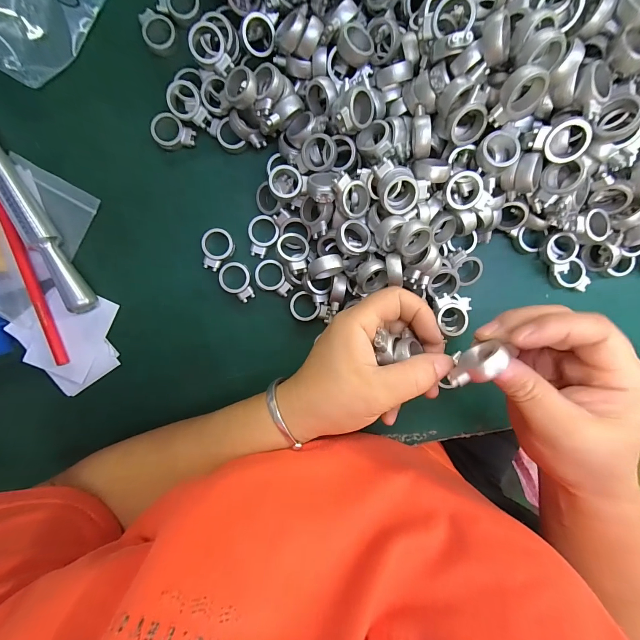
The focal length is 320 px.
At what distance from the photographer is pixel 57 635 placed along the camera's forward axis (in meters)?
0.102

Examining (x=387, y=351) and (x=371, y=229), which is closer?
(x=387, y=351)

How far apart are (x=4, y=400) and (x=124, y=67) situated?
0.991ft

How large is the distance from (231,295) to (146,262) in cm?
7.8

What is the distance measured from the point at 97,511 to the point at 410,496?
0.186 m

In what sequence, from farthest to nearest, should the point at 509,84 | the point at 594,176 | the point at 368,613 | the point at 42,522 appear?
the point at 594,176, the point at 509,84, the point at 42,522, the point at 368,613

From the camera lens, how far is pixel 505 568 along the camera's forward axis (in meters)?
0.167

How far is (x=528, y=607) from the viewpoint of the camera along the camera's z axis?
0.499 feet

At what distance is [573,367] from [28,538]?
29.3 cm

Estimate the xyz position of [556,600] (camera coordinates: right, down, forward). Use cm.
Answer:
(11.7, 13.8, 15.6)

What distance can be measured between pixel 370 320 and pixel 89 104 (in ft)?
0.945

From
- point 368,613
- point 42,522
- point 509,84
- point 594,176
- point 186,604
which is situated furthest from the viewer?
point 594,176

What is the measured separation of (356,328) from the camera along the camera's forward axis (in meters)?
0.191

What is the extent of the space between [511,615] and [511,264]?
0.788 ft

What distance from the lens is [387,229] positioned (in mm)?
224

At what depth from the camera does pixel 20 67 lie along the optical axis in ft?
0.810

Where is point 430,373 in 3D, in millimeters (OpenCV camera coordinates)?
(63, 30, 180)

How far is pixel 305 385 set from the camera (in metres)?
0.192

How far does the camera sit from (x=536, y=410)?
17.6 centimetres

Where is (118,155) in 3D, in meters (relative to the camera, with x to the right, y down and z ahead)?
(-0.168, -0.137, 0.264)

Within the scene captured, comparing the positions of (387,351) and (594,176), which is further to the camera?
(594,176)

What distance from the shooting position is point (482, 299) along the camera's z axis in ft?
0.897
